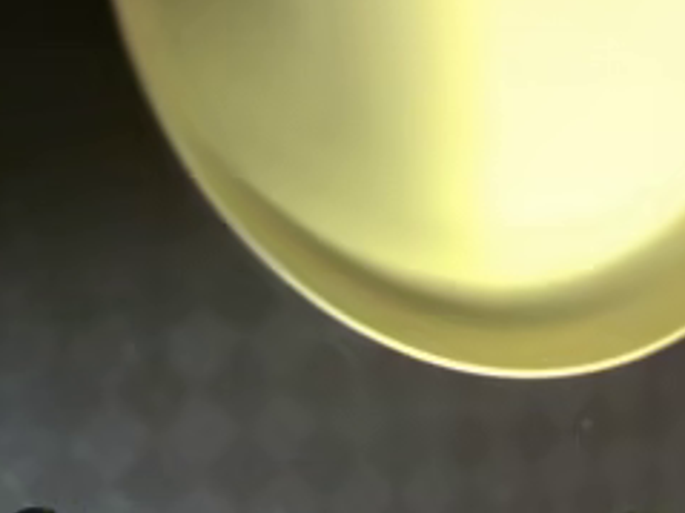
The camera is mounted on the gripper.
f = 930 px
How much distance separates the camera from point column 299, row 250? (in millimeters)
177
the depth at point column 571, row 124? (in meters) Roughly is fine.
0.21
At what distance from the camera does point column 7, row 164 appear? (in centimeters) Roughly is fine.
17
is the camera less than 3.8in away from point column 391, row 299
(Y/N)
N
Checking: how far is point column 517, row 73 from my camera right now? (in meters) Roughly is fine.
0.21
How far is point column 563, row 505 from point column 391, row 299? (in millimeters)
73
